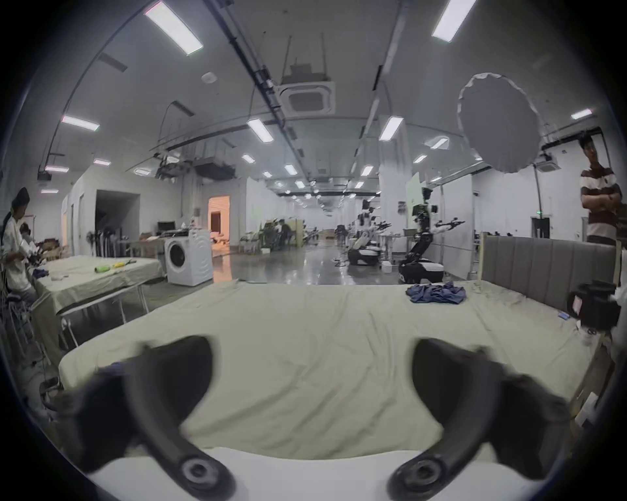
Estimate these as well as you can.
Input: the camera and pixel column 283, row 92 less than 4m apart?
1) No
2) Yes
Output: 2)
Input: Looking at this photo, is pixel column 328, row 407 or pixel column 217, row 188 farther from where the picture was taken?
1) pixel column 217, row 188
2) pixel column 328, row 407
Output: 1)
Input: Please compute the straight-line distance between pixel column 416, row 196 and pixel column 317, row 365.
1) 4.3m
2) 2.1m
Output: 1)
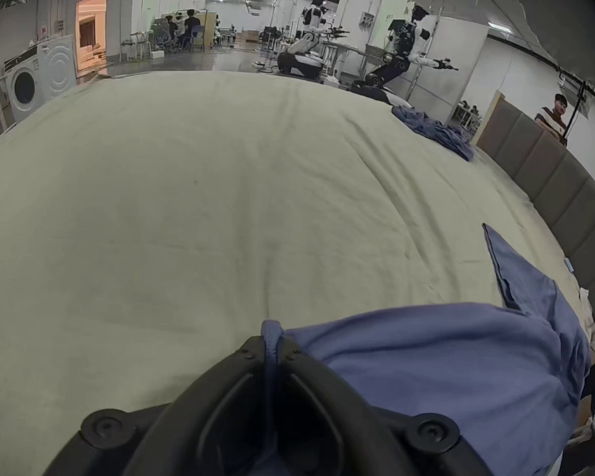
Input: the camera and pixel column 380, row 138 less than 0.3m apart?
1) No
2) Yes
Output: 1)
Input: Looking at this photo, is pixel column 255, row 201 or pixel column 347, row 194 farther from where the picture was taken?
1) pixel column 347, row 194
2) pixel column 255, row 201
Output: 1)
Input: Please compute the straight-line distance between pixel column 347, row 194 and pixel column 430, row 98.
1) 1.7m
2) 3.3m
3) 6.7m
4) 13.5m
Output: 2)
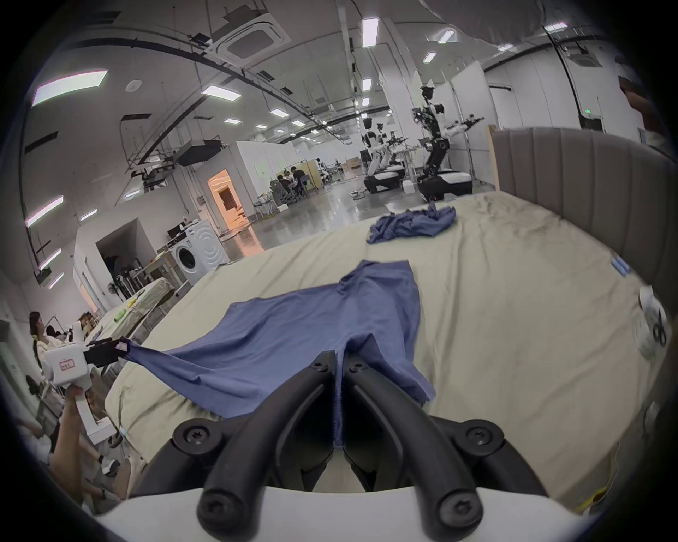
Input: the camera and pixel column 409, row 304 less than 0.2m apart?
1) No
2) Yes
Output: 1)
Input: Looking at this photo, is pixel column 445, row 262 or pixel column 195, row 235 farther from where the picture was taken?
1) pixel column 195, row 235
2) pixel column 445, row 262
Output: 1)
Input: Please compute the straight-line distance between pixel column 420, row 282 and pixel column 392, row 264. Roughly is fine.
Output: 0.1m
